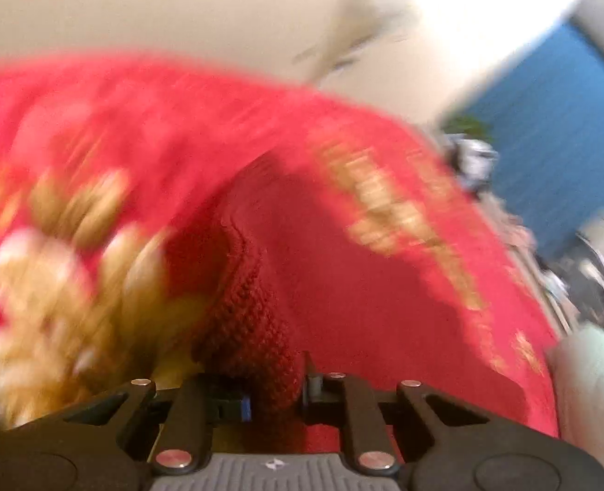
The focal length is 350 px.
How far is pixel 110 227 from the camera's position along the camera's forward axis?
214mm

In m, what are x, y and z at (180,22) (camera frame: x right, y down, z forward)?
(-0.481, -0.949, 1.157)

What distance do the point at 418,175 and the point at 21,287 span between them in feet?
3.207

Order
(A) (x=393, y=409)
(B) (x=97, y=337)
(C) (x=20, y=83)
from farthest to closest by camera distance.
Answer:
(C) (x=20, y=83) > (B) (x=97, y=337) > (A) (x=393, y=409)

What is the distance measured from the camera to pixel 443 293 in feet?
1.804

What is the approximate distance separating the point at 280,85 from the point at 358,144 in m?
0.206

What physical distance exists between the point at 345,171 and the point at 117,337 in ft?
1.498

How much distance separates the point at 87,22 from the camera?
2.797 feet

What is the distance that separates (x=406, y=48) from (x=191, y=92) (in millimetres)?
1931

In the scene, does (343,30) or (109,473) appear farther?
(343,30)

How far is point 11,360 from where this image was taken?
0.402 feet

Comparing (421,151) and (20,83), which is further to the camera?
(421,151)

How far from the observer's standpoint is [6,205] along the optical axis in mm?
163

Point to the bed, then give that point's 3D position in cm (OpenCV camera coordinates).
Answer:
(55,150), at (-19.0, -7.9, 21.2)

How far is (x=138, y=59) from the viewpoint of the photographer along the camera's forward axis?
375 millimetres

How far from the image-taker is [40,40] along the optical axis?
76.2cm

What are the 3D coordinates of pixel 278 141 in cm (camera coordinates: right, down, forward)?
(-3.1, -14.4, 45.9)

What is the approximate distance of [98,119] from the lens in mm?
262
